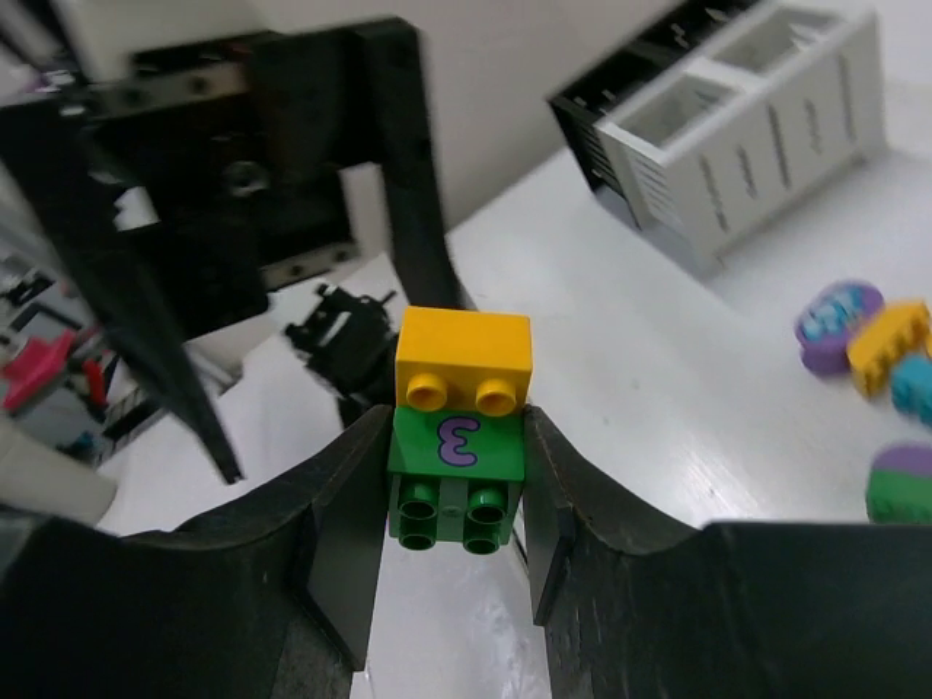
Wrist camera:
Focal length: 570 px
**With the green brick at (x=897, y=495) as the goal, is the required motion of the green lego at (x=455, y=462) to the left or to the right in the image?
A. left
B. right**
B

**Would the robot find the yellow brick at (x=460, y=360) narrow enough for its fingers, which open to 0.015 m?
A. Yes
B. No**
B

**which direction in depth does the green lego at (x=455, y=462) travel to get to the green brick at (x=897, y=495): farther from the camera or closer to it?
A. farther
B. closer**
A

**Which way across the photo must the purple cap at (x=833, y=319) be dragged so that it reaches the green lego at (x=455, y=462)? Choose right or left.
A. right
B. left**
B

